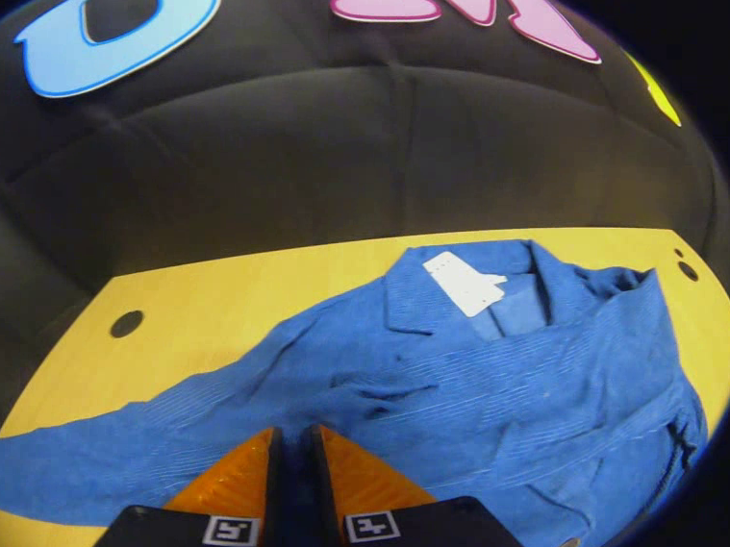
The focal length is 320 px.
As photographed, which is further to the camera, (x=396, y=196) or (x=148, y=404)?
(x=396, y=196)

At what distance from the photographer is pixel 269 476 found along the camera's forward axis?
8.3 centimetres

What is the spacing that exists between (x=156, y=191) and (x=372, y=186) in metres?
0.28

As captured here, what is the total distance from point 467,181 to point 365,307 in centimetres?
23.3

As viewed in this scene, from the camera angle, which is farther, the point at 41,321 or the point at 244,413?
the point at 41,321

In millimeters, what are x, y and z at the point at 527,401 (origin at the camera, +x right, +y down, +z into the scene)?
(119, 91, 174)

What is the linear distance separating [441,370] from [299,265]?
0.24m

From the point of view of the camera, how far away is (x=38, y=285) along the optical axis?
329 mm

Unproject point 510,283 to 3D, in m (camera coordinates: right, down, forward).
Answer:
(0.161, 0.007, 0.312)

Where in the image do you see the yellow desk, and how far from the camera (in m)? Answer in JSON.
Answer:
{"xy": [206, 299], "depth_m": 0.332}

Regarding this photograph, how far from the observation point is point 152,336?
0.28 meters

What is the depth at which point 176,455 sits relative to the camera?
0.15 meters

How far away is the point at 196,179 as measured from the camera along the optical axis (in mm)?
329

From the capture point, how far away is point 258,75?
25.8 centimetres

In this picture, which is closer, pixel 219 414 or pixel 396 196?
pixel 219 414

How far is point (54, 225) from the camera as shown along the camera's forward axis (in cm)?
29.1

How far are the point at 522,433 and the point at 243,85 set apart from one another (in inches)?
16.83

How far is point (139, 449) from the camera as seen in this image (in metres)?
0.15
